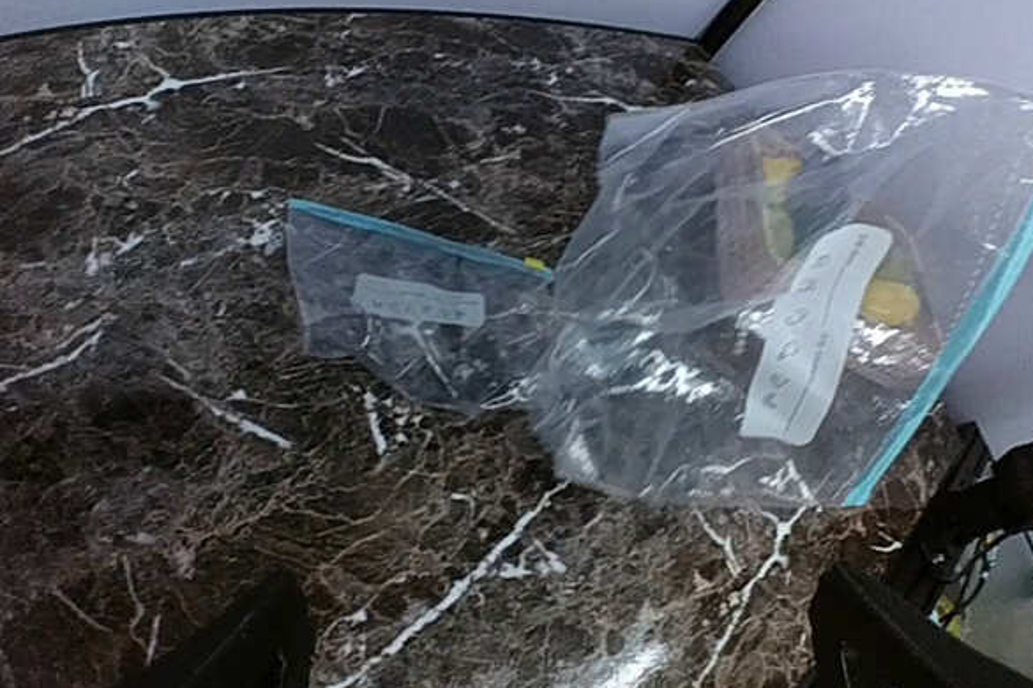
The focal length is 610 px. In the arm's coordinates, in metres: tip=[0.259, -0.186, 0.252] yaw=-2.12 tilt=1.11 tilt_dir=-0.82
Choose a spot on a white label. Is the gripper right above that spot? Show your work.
White label: pixel (378, 295)
Where the gripper would land: (338, 636)
Error right in the image ≈ -0.004 m
Error up in the image ≈ 0.213 m
Image right, in the arm's axes = (cos(yaw), sin(yaw)) = (cos(-2.12), sin(-2.12)) = (-0.522, -0.853)
Image up, in the arm's axes = (-sin(yaw), cos(yaw)) = (0.853, -0.522)
Move = error right × image right + error up × image up = -0.004 × (-0.522, -0.853) + 0.213 × (0.853, -0.522) = (0.184, -0.108) m
New position = tip + move = (0.259, -0.186) + (0.184, -0.108) = (0.443, -0.294) m
Distance to move = √(0.184² + (-0.108)²) = 0.213 m
Lined up (within 0.02 m)? 0.213 ≥ 0.02, so no
